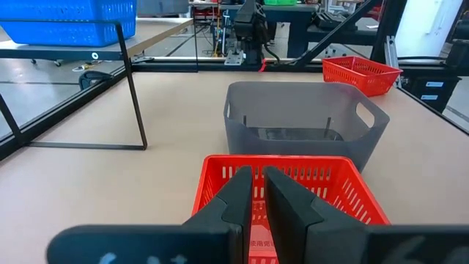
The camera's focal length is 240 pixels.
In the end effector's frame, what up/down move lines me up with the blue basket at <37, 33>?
The gripper's vertical error to the blue basket at <37, 33>, expressed in its own frame, is 77 mm up.
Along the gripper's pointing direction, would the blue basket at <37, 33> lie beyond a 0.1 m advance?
Yes.
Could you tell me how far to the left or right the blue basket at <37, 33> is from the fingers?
The arm's lateral step to align the jaws with the blue basket at <37, 33> is 306 mm left.
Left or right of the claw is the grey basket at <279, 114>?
With respect to the fingers, the grey basket at <279, 114> is located on the right.
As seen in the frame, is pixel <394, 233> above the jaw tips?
No.
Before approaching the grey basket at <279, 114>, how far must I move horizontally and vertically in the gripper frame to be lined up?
Aligning the claw with the grey basket at <279, 114> in the gripper's frame takes 63 mm right and 53 mm down.
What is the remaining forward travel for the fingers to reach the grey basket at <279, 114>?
The remaining forward travel before the fingers are even with the grey basket at <279, 114> is 304 mm.
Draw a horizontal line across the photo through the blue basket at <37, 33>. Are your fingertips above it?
No.
